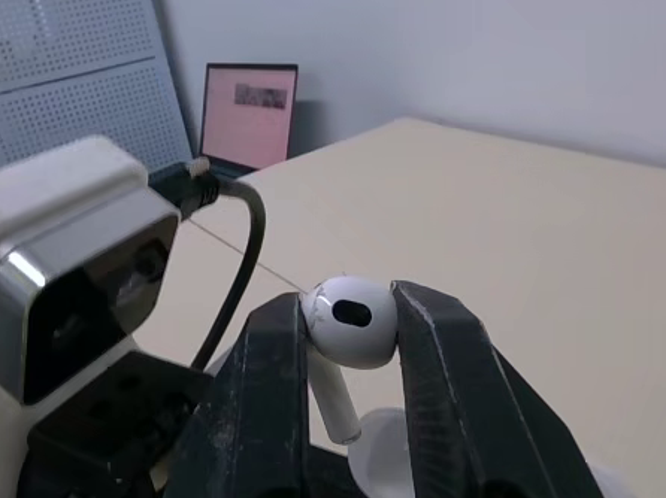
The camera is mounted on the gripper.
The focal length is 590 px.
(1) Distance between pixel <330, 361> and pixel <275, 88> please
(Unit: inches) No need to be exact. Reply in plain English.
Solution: They're about 39 inches apart.
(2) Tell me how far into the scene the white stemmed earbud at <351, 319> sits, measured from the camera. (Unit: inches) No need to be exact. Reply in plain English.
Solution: Its depth is about 4 inches.
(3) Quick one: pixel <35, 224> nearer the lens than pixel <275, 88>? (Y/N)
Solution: Y.
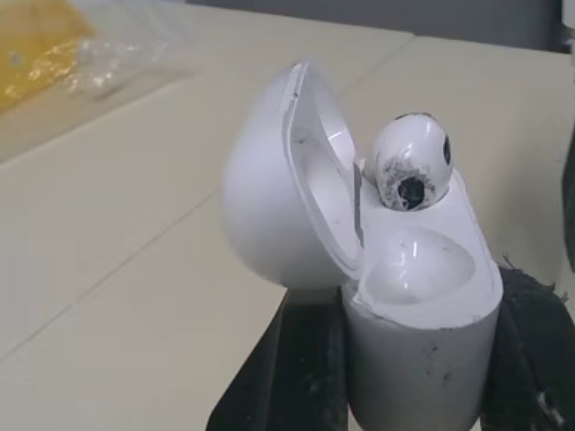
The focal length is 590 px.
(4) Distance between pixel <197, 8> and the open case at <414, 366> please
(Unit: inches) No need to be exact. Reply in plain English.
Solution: They're about 30 inches apart.
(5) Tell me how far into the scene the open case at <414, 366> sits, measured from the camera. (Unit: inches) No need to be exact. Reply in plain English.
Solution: Its depth is about 3 inches.
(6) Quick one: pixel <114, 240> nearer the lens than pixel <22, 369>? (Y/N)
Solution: N.
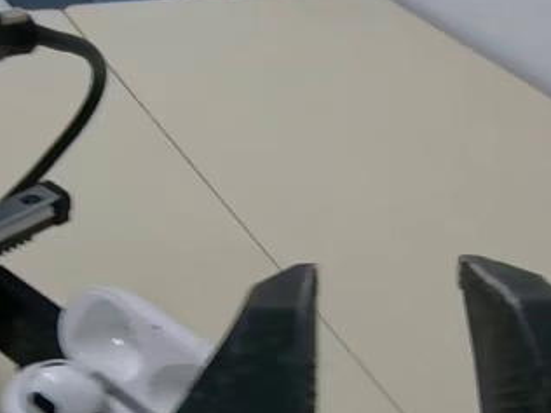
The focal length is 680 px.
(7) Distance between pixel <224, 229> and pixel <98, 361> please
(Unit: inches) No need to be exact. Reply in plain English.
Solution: They're about 11 inches apart.
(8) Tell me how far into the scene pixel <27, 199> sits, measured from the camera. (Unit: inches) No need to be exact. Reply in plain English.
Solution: Its depth is about 9 inches.
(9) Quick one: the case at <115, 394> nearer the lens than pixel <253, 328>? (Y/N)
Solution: N.
